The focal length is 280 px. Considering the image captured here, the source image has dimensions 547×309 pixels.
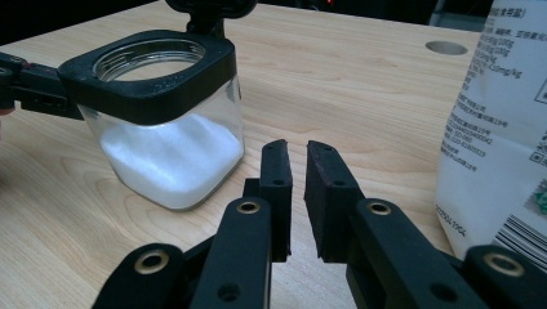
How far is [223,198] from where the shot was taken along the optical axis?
0.18 metres

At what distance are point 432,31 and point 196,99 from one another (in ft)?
1.35

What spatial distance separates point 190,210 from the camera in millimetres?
172

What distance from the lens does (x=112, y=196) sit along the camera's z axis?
0.595ft

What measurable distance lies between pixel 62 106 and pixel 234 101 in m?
0.10

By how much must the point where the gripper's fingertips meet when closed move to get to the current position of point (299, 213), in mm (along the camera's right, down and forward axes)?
(7, 29, 56)

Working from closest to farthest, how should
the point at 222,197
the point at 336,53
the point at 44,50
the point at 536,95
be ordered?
the point at 536,95 < the point at 222,197 < the point at 336,53 < the point at 44,50

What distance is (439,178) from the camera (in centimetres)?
14.3

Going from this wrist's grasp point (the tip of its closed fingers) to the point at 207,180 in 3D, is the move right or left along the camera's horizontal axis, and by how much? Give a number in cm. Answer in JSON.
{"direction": "left", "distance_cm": 4.9}

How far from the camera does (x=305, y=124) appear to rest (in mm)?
237

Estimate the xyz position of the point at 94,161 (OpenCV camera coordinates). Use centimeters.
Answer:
(-13.3, 0.5, 20.8)

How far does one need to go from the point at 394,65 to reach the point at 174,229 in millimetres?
294

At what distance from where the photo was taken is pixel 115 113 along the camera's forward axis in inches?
4.99

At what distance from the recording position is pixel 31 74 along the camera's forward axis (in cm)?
15.4

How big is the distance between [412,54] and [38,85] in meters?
0.37

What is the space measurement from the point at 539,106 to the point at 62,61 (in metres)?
0.46

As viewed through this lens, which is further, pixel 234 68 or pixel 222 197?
pixel 222 197

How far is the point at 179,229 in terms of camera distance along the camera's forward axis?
16.1 cm

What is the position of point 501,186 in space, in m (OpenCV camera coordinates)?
(0.093, 0.013, 0.113)

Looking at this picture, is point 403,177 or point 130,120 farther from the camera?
point 403,177

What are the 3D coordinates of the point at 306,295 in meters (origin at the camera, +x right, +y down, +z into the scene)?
(0.016, 0.067, 0.132)

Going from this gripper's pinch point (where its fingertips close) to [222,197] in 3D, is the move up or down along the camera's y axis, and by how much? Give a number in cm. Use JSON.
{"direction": "down", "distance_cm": 2.1}

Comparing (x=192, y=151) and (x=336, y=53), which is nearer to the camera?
(x=192, y=151)

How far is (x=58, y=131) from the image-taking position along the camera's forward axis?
239 millimetres

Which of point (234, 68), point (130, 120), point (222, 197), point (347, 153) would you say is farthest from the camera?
point (347, 153)

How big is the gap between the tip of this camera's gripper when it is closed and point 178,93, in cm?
6.2

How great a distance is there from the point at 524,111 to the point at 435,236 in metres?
0.08
